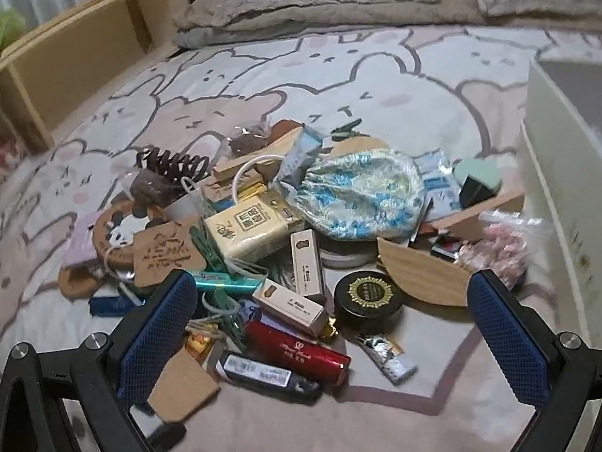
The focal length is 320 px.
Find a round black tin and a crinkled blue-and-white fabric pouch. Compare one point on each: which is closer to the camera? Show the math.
Round black tin: pixel (367, 295), depth: about 21.0 cm
Crinkled blue-and-white fabric pouch: pixel (362, 197), depth: about 26.1 cm
Compare the depths: 21.0 < 26.1
Closer: round black tin
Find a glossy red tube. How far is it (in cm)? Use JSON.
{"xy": [298, 352], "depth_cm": 19.1}
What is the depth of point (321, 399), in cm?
17.7
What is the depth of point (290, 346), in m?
0.195
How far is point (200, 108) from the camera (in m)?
0.574
